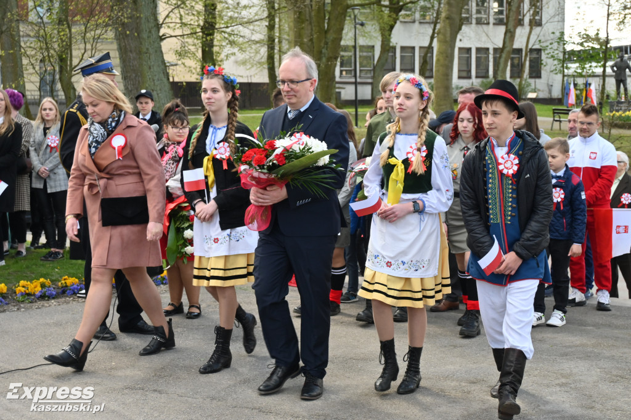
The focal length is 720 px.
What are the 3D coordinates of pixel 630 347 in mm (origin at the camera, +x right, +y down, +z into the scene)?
(2681, 1171, 6152)

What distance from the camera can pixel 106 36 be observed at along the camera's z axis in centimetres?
2112

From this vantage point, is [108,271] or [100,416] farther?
[108,271]

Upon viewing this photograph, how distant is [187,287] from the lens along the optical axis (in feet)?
23.8

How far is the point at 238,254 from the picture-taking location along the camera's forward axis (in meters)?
5.64

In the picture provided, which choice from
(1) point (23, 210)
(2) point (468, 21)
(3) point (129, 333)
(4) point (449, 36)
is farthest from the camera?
(2) point (468, 21)

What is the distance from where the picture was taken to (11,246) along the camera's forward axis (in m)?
10.9

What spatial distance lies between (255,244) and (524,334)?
7.11 ft

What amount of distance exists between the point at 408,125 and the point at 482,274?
4.16ft

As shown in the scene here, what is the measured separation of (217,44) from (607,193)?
25874mm

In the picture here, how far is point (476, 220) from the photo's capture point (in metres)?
4.86

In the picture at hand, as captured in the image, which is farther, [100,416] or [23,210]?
[23,210]

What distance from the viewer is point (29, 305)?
7.62 m

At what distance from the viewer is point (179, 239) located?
6.68 metres

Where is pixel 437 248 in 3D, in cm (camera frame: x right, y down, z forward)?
(89, 28, 528)

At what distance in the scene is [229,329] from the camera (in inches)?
221

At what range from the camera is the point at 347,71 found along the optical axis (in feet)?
176

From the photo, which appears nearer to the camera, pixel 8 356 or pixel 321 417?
pixel 321 417

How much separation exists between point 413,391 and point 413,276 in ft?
2.62

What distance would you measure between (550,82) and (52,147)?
51.1 m

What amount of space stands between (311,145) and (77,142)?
2.22m

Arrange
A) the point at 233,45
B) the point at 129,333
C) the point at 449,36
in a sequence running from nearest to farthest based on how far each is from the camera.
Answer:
1. the point at 129,333
2. the point at 449,36
3. the point at 233,45

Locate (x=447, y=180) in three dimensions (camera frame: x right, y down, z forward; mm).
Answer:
(975, -216, 5336)
